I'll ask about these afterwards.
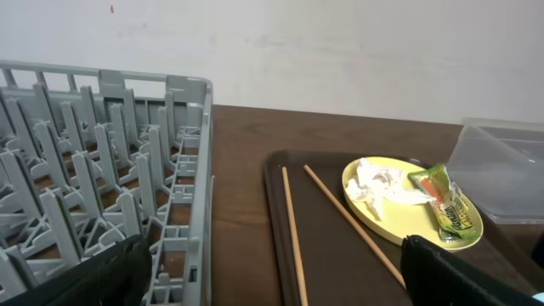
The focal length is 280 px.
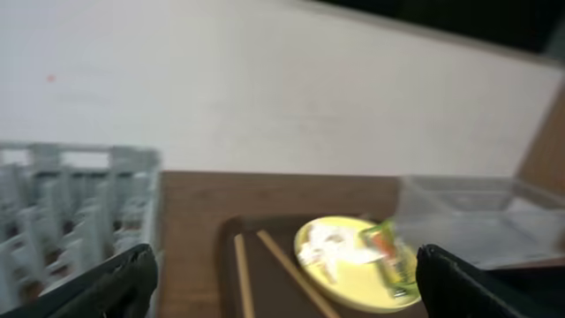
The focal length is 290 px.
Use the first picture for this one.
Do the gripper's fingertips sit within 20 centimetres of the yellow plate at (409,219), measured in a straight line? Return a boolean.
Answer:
false
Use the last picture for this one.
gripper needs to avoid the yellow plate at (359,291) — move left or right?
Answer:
left
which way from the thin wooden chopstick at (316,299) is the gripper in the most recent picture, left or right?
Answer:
left
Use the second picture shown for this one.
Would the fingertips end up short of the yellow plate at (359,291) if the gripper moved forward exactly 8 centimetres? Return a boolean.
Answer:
true
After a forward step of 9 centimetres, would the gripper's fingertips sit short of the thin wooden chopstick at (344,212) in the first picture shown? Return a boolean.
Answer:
true
